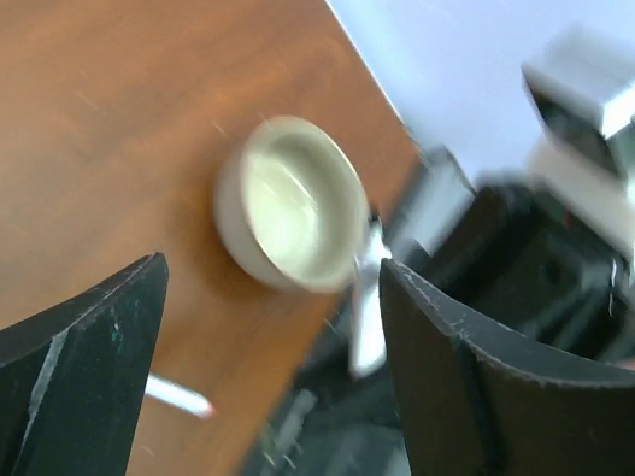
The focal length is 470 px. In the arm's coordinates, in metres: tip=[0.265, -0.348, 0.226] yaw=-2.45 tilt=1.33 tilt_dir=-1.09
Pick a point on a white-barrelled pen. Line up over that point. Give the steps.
White-barrelled pen: pixel (159, 388)
Spot straight below the gripper: (60, 330)
Offset right in the picture ≈ 0.071 m
Offset up in the picture ≈ -0.034 m
Picture right, in the arm's axes = (cos(yaw), sin(yaw)) = (cos(-2.45), sin(-2.45)) = (-0.770, -0.638)
Picture up, in the arm's axes = (-sin(yaw), cos(yaw)) = (0.638, -0.770)
Move = offset right × picture right + offset up × picture up = 0.071 × (-0.770, -0.638) + (-0.034) × (0.638, -0.770) = (-0.076, -0.019) m
New position = tip + move = (0.265, -0.348) + (-0.076, -0.019) = (0.189, -0.367) m
Distance to move = √((-0.076)² + (-0.019)²) = 0.078 m
Lined up already (within 0.02 m)? 0.078 ≥ 0.02, so no
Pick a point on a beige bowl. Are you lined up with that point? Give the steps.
Beige bowl: pixel (290, 199)
Spot straight below the gripper: (60, 330)
Offset right in the picture ≈ 0.186 m
Offset up in the picture ≈ 0.137 m
Picture right, in the arm's axes = (cos(yaw), sin(yaw)) = (cos(-2.45), sin(-2.45)) = (-0.770, -0.638)
Picture up, in the arm's axes = (-sin(yaw), cos(yaw)) = (0.638, -0.770)
Move = offset right × picture right + offset up × picture up = 0.186 × (-0.770, -0.638) + 0.137 × (0.638, -0.770) = (-0.056, -0.224) m
New position = tip + move = (0.265, -0.348) + (-0.056, -0.224) = (0.209, -0.572) m
Distance to move = √((-0.056)² + (-0.224)²) = 0.231 m
Lined up (within 0.02 m)? 0.231 ≥ 0.02, so no
